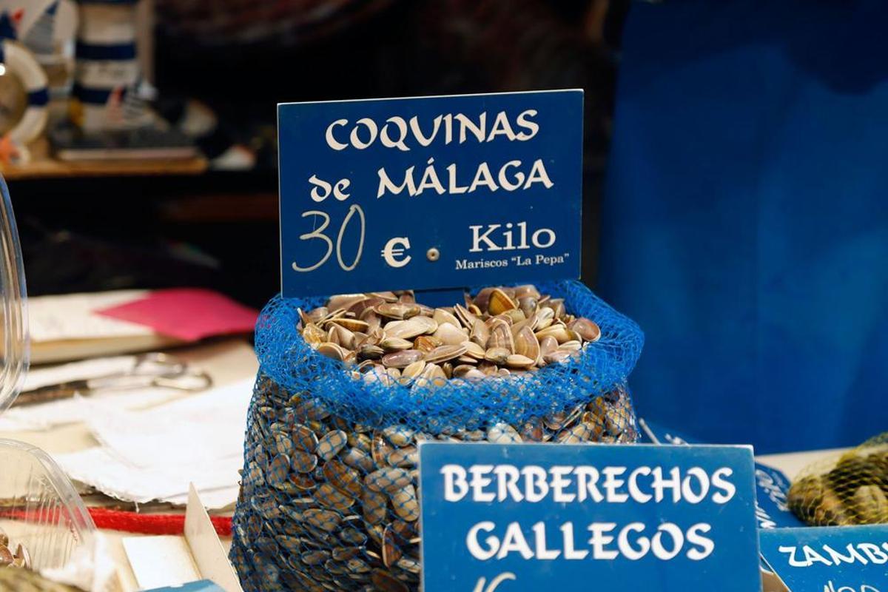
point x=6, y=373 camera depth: 42.4 inches
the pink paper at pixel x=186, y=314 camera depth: 62.2 inches
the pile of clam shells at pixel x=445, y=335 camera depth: 38.9 inches
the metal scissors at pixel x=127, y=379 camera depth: 56.0 inches
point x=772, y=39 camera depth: 59.9 inches
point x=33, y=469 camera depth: 40.2 inches
